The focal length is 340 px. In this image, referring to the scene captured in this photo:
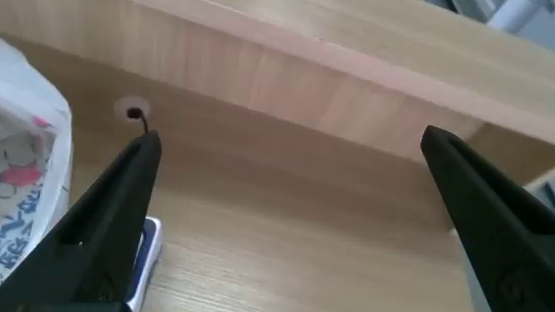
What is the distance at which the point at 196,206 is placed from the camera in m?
0.467

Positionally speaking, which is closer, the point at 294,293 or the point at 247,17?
the point at 247,17

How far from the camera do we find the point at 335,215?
0.530 metres

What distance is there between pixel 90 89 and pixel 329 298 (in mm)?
491

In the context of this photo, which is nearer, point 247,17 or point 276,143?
point 247,17

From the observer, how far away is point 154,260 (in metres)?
0.378

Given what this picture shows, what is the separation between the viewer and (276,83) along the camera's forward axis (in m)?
0.572

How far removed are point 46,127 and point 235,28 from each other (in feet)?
0.888

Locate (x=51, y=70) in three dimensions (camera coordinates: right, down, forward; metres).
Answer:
(-0.373, -0.142, 0.531)

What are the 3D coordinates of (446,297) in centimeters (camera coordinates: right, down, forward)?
(25.0, 21.0, 50.1)

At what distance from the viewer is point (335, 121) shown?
2.028 feet

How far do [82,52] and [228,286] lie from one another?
0.463 m

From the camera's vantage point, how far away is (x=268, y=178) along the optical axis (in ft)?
1.751

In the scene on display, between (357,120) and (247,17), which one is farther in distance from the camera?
(357,120)

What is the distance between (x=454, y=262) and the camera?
1.776 feet

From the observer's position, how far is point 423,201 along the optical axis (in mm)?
603

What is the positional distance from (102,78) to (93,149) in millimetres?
153

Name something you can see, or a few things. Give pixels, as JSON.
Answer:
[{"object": "shopping bag", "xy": [8, 127]}]
